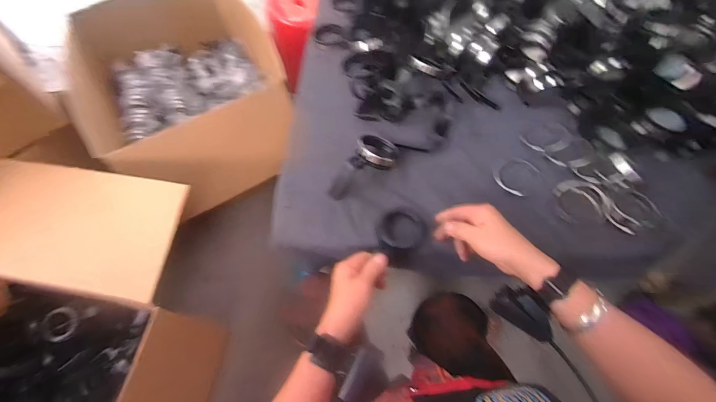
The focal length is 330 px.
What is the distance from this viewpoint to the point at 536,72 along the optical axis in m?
0.583

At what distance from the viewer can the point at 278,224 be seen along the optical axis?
52.2 centimetres

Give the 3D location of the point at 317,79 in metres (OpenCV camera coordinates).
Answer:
(-0.079, -0.241, 0.647)

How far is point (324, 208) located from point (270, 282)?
591 mm

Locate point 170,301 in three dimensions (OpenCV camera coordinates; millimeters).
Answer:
(-554, 297, 967)

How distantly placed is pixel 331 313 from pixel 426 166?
0.286 m

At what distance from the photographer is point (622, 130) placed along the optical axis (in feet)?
1.841

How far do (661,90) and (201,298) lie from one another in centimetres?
118.3

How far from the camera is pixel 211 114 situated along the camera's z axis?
86.1 cm

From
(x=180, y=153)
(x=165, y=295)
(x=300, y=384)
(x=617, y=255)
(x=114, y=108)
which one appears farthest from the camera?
(x=114, y=108)

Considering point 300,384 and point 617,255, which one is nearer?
point 300,384

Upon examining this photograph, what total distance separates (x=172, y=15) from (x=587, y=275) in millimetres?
1422

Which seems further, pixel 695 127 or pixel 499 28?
pixel 499 28

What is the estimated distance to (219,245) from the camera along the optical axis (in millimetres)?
1001

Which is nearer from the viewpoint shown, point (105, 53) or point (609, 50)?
point (609, 50)

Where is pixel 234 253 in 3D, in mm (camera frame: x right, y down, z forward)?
(-382, 161, 1010)

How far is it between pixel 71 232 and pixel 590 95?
39.51 inches

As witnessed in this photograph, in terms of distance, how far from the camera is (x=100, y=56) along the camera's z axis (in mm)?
1119

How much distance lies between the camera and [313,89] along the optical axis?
0.632 m

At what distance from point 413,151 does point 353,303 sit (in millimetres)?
274

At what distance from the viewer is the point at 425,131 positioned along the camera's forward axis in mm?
591

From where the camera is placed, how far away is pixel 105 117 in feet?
3.398

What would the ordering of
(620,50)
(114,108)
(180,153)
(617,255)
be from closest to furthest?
(617,255)
(620,50)
(180,153)
(114,108)
